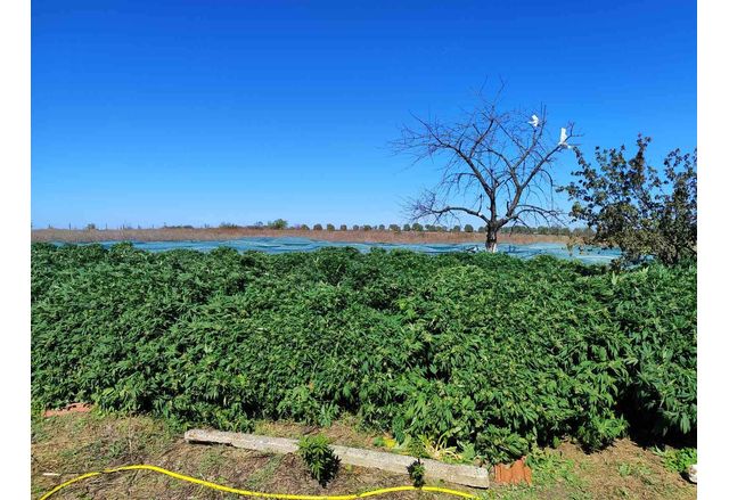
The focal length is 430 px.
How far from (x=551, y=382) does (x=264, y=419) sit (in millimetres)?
2076

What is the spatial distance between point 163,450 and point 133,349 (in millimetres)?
904

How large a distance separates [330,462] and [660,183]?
231 inches

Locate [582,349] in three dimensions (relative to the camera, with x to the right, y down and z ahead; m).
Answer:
(1.51, 0.69, 2.95)

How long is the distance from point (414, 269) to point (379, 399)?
2465 millimetres

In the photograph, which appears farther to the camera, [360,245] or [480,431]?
[360,245]

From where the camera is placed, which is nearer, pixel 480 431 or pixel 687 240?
pixel 480 431

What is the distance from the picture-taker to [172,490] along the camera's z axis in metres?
2.53

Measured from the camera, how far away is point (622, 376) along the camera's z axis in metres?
2.87

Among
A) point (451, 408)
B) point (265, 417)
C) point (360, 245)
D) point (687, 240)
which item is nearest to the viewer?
point (451, 408)

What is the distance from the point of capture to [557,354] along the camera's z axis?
2.94m

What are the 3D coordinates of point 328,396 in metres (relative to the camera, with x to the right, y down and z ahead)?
(-0.26, 1.08, 3.12)

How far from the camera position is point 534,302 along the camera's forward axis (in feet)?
10.5

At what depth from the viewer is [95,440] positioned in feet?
10.3

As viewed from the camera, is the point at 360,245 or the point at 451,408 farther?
the point at 360,245

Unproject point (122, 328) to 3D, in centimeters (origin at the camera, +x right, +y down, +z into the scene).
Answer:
(-203, 66, 356)

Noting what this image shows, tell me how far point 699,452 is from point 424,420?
1542 millimetres

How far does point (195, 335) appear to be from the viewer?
3297mm

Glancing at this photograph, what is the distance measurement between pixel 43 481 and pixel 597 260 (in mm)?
7553

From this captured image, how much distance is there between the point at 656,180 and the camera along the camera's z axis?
5.93m

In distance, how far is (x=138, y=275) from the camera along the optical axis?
4.24 metres

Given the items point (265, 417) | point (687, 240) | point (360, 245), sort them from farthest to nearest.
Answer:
point (360, 245), point (687, 240), point (265, 417)

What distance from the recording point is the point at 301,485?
2521mm
